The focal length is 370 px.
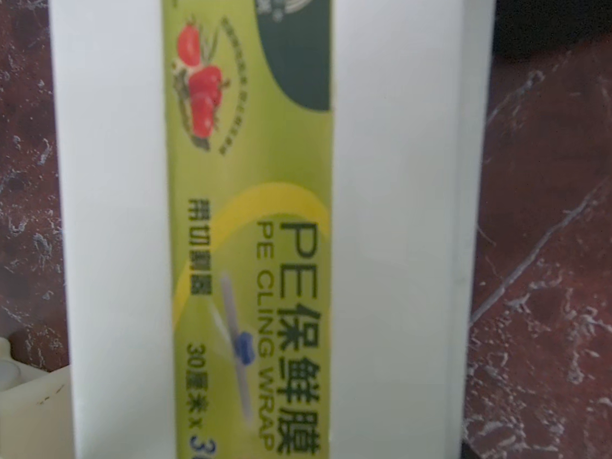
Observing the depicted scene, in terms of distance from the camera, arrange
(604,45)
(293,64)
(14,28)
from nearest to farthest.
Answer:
(293,64) → (604,45) → (14,28)

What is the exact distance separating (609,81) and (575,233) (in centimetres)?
4.9

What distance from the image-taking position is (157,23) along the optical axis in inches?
2.67

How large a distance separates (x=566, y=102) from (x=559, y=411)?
10.5cm

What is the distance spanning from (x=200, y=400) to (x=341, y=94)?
6.1 centimetres

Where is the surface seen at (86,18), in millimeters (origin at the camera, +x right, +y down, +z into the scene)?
(-42, -37, 69)

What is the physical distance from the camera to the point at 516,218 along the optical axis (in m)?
0.145

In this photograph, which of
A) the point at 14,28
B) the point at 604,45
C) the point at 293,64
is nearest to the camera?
the point at 293,64

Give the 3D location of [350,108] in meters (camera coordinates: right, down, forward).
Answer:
(0.008, -0.020, 0.068)

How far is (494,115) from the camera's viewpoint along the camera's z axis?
0.480ft

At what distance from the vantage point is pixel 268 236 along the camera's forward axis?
7.0 centimetres

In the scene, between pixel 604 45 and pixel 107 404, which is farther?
pixel 604 45

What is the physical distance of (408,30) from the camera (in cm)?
6.7

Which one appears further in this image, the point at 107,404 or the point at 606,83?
the point at 606,83

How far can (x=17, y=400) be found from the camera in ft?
0.549

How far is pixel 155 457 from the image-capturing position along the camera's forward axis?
72mm

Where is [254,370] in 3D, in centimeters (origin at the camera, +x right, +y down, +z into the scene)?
(-1.1, 2.6, 7.1)

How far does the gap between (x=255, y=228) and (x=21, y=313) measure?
24.4 centimetres

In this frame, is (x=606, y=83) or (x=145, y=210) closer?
(x=145, y=210)

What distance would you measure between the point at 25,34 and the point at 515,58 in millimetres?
259

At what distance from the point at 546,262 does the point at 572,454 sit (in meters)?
0.068

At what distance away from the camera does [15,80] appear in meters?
0.219

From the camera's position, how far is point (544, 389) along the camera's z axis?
0.144 meters
